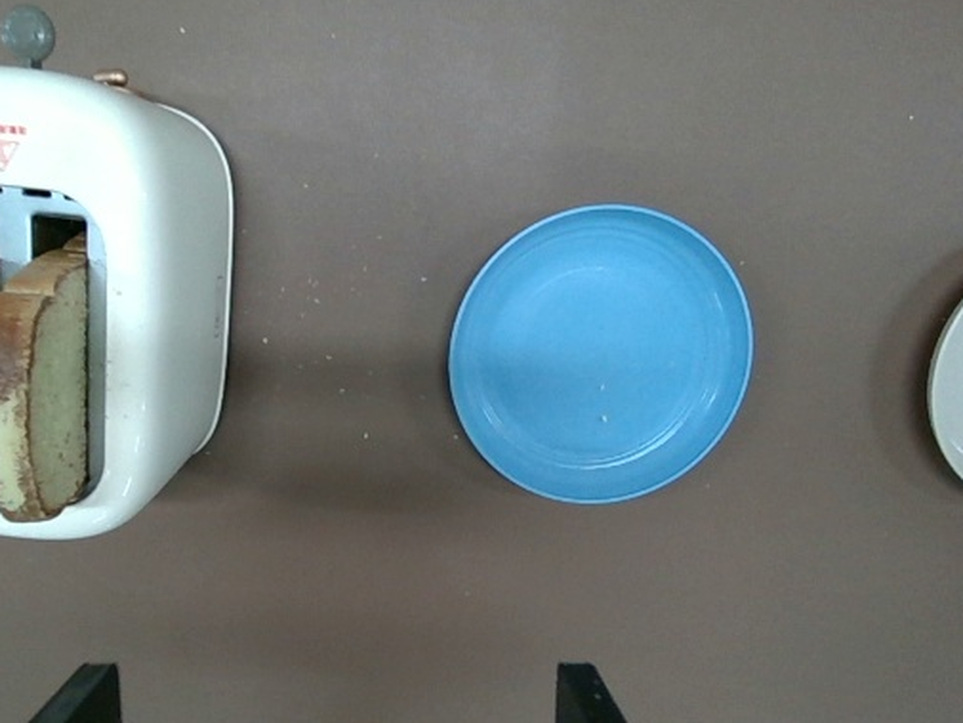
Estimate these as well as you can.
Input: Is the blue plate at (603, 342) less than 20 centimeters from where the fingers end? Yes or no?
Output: No
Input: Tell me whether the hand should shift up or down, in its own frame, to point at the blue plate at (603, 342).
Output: Up
